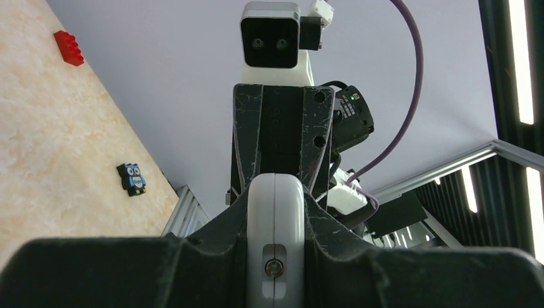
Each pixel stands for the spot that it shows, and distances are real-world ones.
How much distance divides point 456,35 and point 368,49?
236 mm

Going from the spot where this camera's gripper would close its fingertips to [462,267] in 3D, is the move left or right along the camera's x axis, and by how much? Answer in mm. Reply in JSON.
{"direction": "right", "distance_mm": 23}

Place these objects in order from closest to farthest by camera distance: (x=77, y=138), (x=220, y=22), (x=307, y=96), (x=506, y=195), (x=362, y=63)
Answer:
1. (x=307, y=96)
2. (x=77, y=138)
3. (x=220, y=22)
4. (x=362, y=63)
5. (x=506, y=195)

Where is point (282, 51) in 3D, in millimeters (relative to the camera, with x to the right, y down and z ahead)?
(4, -75, 203)

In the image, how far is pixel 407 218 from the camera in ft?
3.31

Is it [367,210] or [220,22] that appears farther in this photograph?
[220,22]

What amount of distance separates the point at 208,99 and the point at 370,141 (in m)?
0.48

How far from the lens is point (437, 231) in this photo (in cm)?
451.8

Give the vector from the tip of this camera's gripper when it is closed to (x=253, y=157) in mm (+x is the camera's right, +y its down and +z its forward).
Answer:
(-15, -17, 29)

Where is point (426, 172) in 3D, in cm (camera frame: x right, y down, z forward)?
(48.5, 5.9, 89.3)

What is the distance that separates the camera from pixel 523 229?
108.14 inches

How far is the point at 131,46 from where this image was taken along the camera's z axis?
2.235ft

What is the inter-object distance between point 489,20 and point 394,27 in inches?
80.89

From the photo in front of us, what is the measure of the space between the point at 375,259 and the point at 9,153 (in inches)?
20.03

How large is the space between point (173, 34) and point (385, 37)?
0.54 meters

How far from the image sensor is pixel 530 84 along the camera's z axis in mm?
1989

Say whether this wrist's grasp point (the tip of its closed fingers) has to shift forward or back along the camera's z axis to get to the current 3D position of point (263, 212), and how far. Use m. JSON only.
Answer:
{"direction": "back", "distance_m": 0.069}

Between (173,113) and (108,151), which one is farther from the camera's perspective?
(173,113)

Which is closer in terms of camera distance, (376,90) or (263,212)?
(263,212)

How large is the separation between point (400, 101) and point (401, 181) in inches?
10.87

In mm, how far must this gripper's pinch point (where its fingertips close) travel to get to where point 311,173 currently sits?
31

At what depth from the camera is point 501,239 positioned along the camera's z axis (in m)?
3.14

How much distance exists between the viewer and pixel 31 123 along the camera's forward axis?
426 millimetres

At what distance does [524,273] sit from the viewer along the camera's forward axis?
0.110 feet

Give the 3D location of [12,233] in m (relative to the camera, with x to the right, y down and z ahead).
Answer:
(-0.326, 0.098, 0.340)

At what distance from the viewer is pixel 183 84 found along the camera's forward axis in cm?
72.2

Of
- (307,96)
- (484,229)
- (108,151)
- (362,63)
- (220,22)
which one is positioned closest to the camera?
(307,96)
